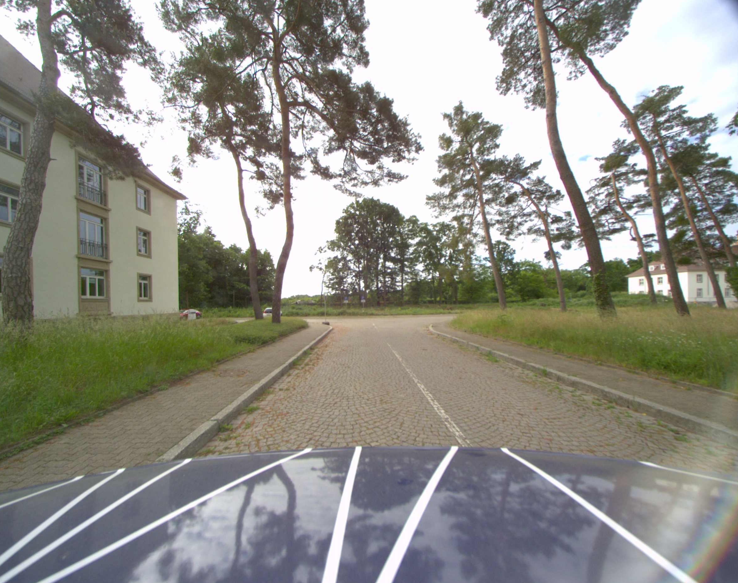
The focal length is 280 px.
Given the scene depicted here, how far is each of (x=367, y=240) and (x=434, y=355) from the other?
6090cm

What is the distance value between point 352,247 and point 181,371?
65.0 m

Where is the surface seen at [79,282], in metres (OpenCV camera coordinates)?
(-17.42, -0.50, 16.46)

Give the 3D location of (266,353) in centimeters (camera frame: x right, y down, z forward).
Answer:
(-353, 212, 952)

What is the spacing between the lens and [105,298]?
18.3 m

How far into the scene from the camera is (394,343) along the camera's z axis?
1236cm

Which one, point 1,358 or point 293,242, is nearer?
point 1,358

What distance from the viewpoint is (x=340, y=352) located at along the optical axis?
10085 millimetres

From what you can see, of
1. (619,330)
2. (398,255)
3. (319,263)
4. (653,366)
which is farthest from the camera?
(319,263)

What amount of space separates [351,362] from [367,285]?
202 ft

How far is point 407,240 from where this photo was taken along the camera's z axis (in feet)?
233

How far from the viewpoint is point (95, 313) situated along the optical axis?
17.4 metres

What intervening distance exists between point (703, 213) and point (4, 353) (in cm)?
5831

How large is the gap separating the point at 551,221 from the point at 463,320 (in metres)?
19.6

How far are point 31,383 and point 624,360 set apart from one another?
10947 mm

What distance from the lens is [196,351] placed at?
6.99 metres

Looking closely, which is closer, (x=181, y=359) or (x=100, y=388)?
(x=100, y=388)

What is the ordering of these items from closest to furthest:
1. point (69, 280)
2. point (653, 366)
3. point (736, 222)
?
point (653, 366) → point (69, 280) → point (736, 222)

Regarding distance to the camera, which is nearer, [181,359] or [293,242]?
[181,359]

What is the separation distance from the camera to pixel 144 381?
4889 mm

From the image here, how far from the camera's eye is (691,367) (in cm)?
530

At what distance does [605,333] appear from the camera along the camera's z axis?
8.28 metres

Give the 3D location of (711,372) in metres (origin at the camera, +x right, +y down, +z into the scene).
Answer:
(5.87, 1.41, 5.04)
